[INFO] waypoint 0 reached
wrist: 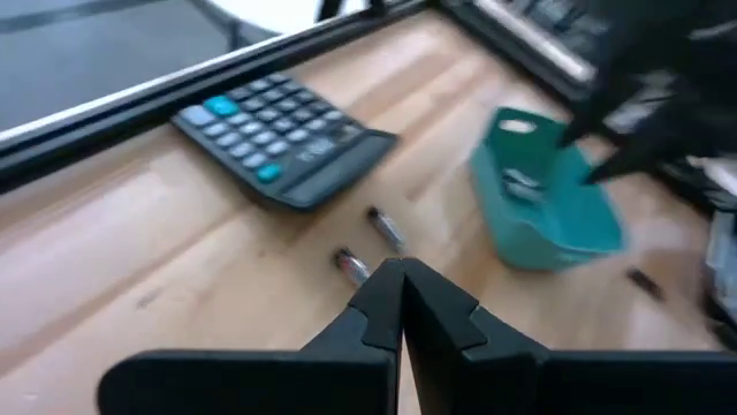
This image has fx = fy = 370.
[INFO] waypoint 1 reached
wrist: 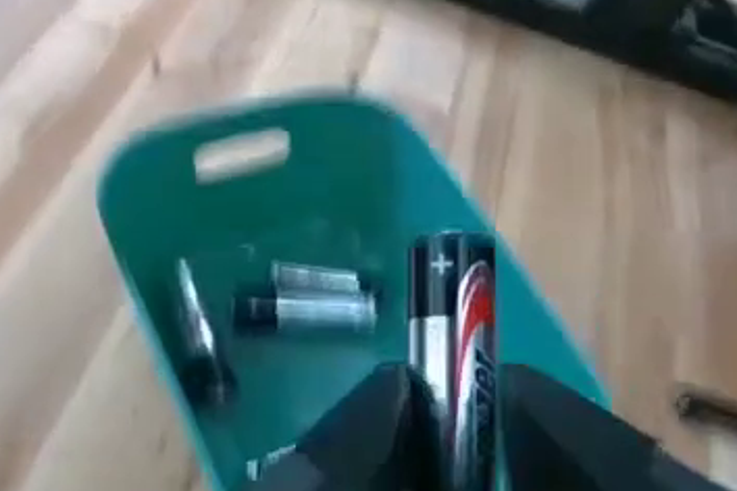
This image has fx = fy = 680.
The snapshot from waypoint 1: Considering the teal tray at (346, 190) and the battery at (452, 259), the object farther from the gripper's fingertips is the teal tray.
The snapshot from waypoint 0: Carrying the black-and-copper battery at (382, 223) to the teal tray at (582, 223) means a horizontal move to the right in the frame.
